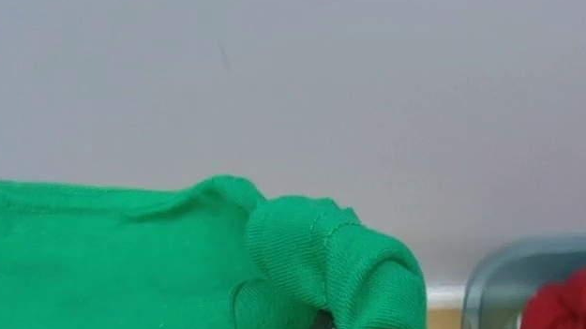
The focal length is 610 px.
Question: Please determine whether point (32, 91) is closer to the camera than point (76, 272).
Answer: No.

Question: Please determine whether point (45, 70) is closer to the camera than point (536, 228).
Answer: Yes.

Question: How far apart are point (32, 91) and point (398, 211) in real space, point to point?
Answer: 32.1 centimetres.

Question: From where this photo was taken, how far away is point (204, 137)?
Answer: 52.6 centimetres.

Question: More than 90 centimetres between the camera and point (398, 211)?
Answer: No.

Question: what's the real distance point (204, 137) to point (25, 151)
Answer: 15.6 centimetres.

Question: How far is it from point (45, 70) over to point (76, 272)?
Answer: 31.4 centimetres.

